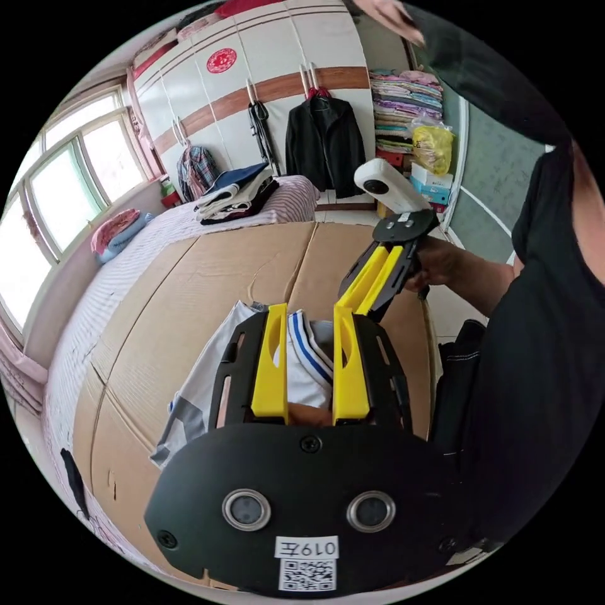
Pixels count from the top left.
### what is distance between the point at (312, 191) and the point at (183, 210)
I need it in cm.
roughly 146.1 centimeters

### Let me know whether the point at (241, 258) is farther from the camera than 30 centimeters. (yes/no)
yes

### Which is nearer to the camera, would you say: the point at (298, 285) or the point at (320, 165)?
the point at (298, 285)

### Report the depth difference of the point at (182, 348) with respect to the point at (173, 420). I need it in cm.
roughly 13.7 centimeters

### What is the depth value of the point at (312, 191)? I need it in cm.
roughly 144.6 centimeters

### What's the as-the-crow-flies distance from the point at (298, 285) to the point at (173, 420)? I need it in cm.
roughly 52.6 centimeters

### Please compute the straight-line distance between the point at (182, 348) and the point at (241, 258). I need it in cm.
roughly 41.3 centimeters

